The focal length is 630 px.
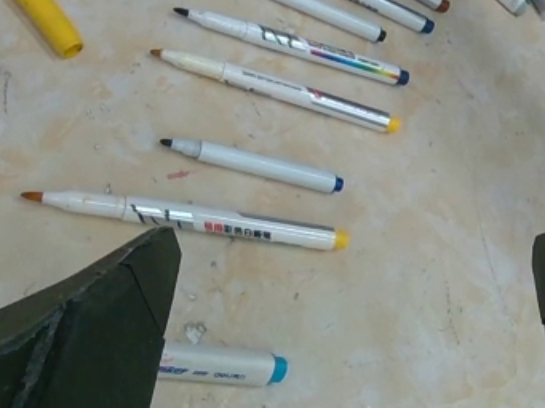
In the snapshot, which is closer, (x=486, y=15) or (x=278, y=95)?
(x=278, y=95)

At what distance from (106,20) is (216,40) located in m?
0.053

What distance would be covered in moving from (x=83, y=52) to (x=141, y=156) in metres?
0.054

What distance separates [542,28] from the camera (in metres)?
0.454

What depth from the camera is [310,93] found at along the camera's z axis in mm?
314

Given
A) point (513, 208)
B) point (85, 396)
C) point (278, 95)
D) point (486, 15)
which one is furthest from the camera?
point (486, 15)

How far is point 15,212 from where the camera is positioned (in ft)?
0.795

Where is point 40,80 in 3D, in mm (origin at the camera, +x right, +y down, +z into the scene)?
(-94, -51, 267)

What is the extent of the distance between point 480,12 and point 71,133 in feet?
0.986

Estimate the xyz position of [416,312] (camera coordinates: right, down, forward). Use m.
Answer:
(0.070, 0.052, 0.299)

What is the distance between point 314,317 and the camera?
276 millimetres

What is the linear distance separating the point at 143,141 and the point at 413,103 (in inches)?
6.40

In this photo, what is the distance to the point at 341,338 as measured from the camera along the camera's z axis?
27.7 centimetres

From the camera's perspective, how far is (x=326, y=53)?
0.330 metres

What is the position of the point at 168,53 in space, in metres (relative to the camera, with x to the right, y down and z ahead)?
(-0.047, -0.069, 0.292)

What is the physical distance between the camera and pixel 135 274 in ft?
0.418

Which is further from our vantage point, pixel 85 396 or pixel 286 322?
pixel 286 322

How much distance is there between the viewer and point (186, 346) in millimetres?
240

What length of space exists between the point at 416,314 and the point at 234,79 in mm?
143

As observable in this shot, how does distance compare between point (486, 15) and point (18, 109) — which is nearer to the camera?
point (18, 109)

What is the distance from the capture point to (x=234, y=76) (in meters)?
0.300

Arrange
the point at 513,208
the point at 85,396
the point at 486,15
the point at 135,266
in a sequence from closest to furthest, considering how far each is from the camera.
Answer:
the point at 85,396 → the point at 135,266 → the point at 513,208 → the point at 486,15

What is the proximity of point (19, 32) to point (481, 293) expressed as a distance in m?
0.251
